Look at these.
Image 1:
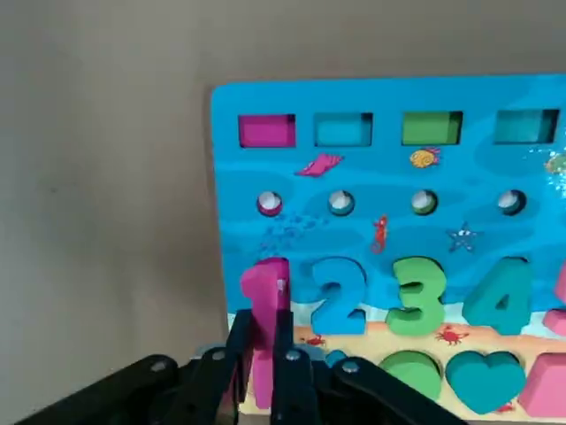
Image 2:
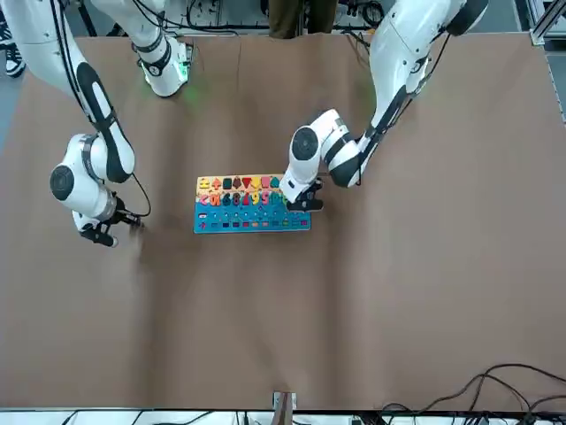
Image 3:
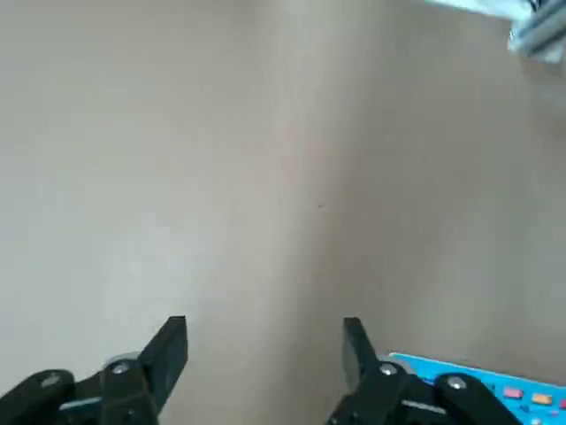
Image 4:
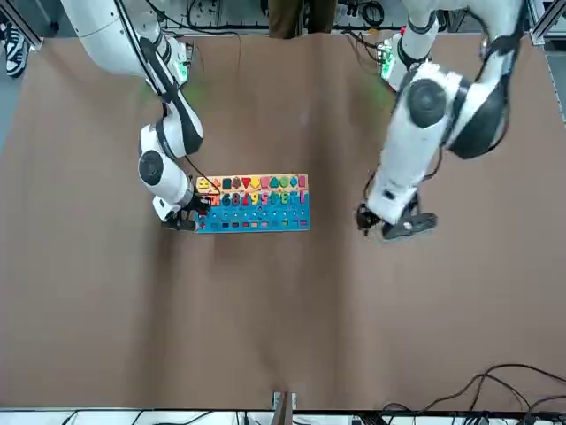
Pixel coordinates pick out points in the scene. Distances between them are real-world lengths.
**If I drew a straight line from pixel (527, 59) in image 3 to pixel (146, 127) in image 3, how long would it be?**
51.9cm.

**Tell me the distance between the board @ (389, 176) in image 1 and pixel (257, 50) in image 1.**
7.9cm.

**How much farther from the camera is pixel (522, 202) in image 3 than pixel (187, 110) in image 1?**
30.8cm.

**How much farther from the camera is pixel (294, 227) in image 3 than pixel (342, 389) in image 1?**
36.5cm.

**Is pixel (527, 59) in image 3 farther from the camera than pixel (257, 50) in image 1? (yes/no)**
Yes.

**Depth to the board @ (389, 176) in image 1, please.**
15.1cm.

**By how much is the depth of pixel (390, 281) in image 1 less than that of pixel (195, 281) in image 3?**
30.1cm.

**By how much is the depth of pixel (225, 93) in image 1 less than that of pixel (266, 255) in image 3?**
31.9cm.

